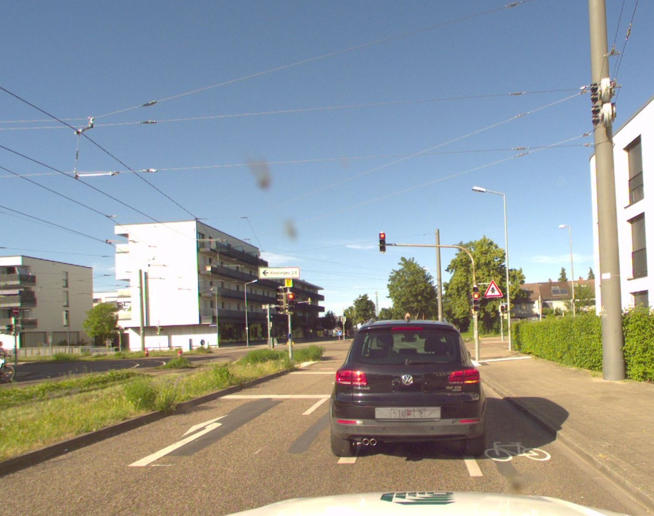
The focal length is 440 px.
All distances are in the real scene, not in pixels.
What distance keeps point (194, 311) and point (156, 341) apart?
7.43 meters

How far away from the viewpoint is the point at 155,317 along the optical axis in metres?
61.7

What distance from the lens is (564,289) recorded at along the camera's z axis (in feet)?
219

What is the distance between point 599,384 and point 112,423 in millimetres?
9472

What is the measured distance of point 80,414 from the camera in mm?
7700

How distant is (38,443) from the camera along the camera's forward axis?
6162 mm

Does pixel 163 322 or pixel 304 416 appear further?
pixel 163 322

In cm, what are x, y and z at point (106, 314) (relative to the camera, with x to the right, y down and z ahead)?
(-2869, 796, 6622)

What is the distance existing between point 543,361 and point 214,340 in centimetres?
5175

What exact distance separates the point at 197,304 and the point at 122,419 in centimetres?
5461

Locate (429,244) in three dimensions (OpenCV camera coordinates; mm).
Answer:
(4598, -599, 19375)

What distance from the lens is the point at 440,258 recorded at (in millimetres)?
50745

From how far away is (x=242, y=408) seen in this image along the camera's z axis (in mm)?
8808

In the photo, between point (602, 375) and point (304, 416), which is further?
point (602, 375)

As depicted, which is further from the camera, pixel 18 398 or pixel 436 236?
pixel 436 236

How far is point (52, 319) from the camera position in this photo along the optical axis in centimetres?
7184

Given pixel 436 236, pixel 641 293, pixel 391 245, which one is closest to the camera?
pixel 641 293

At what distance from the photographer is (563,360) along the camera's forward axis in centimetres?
1332

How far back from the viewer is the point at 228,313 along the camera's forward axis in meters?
68.5

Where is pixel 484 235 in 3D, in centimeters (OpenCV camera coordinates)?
(1835, -274, 4951)

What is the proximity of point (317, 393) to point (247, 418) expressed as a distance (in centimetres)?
307

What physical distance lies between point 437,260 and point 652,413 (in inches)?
1811

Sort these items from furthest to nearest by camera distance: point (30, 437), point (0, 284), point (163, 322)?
point (0, 284) → point (163, 322) → point (30, 437)
